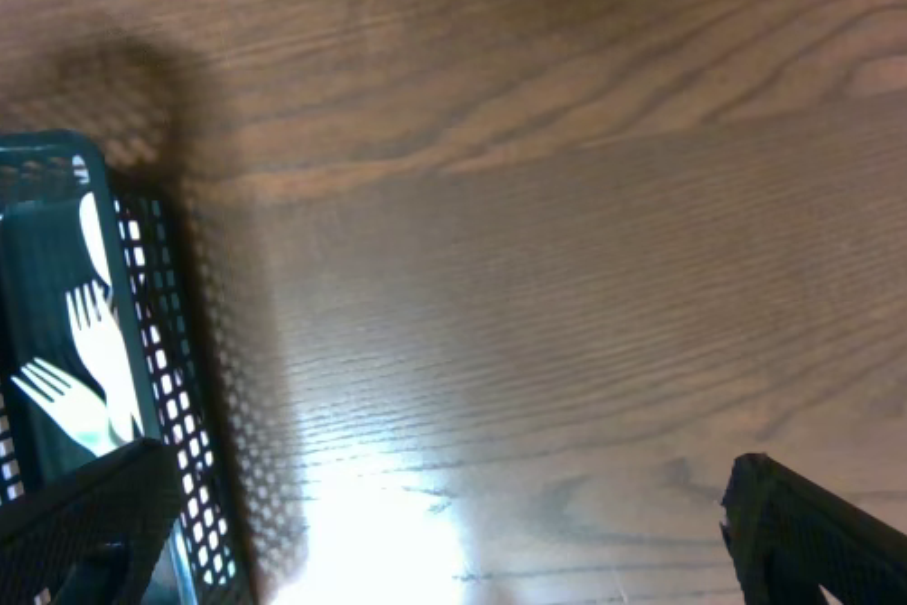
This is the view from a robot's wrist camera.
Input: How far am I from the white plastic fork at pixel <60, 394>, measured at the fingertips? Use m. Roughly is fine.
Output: 0.30 m
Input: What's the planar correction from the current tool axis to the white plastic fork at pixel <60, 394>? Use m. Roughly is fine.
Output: 0.21 m to the left, then 0.12 m down
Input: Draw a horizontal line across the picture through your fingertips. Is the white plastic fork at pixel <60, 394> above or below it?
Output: above
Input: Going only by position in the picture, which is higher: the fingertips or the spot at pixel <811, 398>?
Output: the spot at pixel <811, 398>
